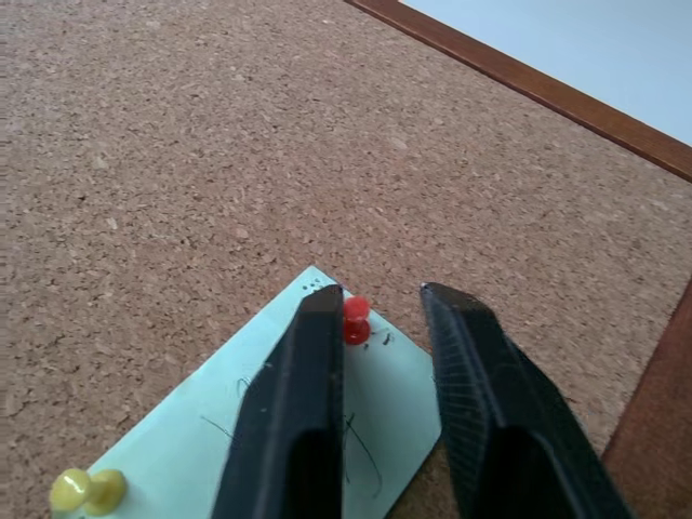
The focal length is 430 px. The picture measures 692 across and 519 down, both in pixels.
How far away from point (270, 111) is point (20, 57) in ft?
0.322

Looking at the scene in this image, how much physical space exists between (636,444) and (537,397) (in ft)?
0.177

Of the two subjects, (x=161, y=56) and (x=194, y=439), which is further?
(x=161, y=56)

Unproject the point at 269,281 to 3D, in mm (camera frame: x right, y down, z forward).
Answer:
(-19, 6, 111)

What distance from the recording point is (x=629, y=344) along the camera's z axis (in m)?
0.110

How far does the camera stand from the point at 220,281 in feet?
0.361

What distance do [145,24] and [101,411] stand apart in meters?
0.162

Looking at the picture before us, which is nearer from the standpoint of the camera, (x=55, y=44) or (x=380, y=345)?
(x=380, y=345)

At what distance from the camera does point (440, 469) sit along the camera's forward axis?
0.088 m

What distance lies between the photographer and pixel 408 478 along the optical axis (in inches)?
3.37

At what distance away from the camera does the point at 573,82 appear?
7.86 inches

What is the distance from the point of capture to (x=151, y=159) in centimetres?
13.3

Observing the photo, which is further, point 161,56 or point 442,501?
point 161,56

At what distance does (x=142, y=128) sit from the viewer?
0.141 metres

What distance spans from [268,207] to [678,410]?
11.7 cm

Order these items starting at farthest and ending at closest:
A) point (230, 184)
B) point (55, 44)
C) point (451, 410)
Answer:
point (55, 44) → point (230, 184) → point (451, 410)

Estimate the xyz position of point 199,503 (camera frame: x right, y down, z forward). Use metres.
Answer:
(-0.027, 0.047, 0.081)

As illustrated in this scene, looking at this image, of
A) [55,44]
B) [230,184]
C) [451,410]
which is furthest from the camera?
[55,44]

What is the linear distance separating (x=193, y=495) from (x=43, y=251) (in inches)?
2.95

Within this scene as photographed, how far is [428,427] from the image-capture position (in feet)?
0.301

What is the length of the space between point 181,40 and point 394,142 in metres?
0.101

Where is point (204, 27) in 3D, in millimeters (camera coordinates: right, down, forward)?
(-58, -99, 180)

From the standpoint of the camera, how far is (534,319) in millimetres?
112
